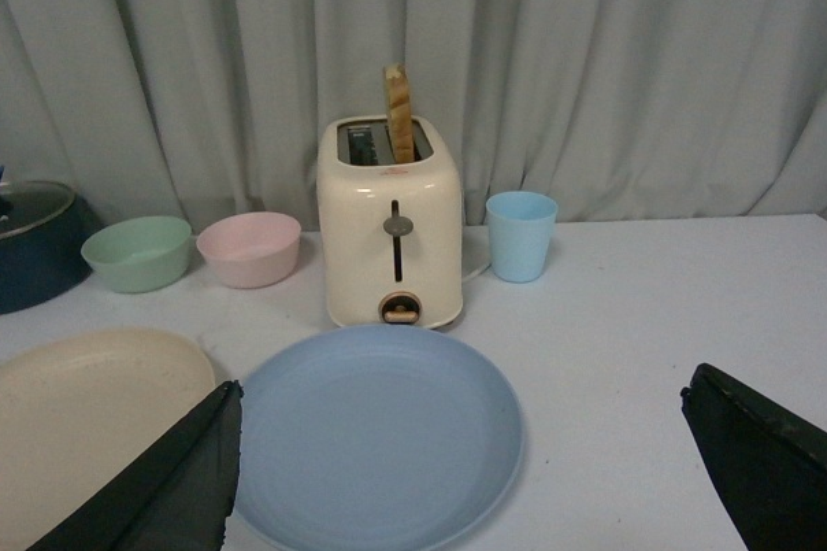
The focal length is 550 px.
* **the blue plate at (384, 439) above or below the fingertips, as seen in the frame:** Below.
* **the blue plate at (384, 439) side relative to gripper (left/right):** Left.
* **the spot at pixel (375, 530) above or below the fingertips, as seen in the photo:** Below.
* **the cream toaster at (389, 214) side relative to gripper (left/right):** Left.
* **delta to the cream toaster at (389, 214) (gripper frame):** Left 2 cm / down 13 cm / forward 34 cm.
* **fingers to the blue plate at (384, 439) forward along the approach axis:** 22 cm.
